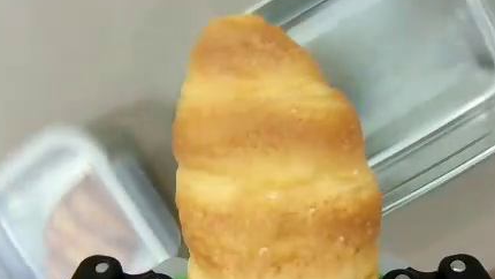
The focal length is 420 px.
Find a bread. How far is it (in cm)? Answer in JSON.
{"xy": [278, 193], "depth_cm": 8.5}
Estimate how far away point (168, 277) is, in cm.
10.4
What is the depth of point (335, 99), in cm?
9.8
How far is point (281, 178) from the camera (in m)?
0.087
